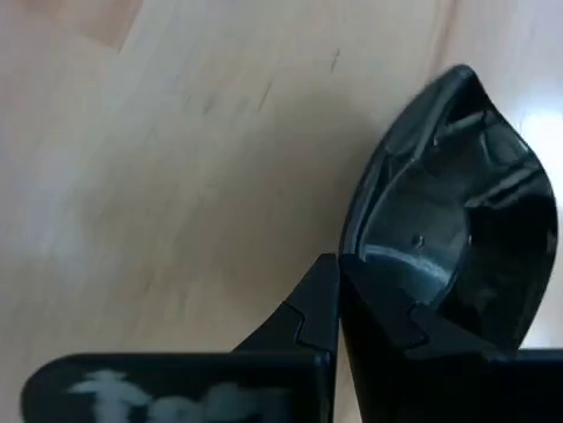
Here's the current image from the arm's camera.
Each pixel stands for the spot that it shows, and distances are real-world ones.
The straight-line distance between point (441, 41) and point (494, 197) is 6.7 cm.
The straight-line distance between point (18, 73) and point (338, 182) is 9.4 cm.
The straight-line distance between point (489, 213) and point (548, 213) is 2.4 cm.
The depth at point (441, 41) is 14.6 cm.
In this photo, of point (338, 182) and point (18, 73), the one closer to the camera is point (18, 73).
By my estimate, point (548, 213) is 12.8 cm from the camera.
From the lens, point (494, 197) is about 12.6 cm away.
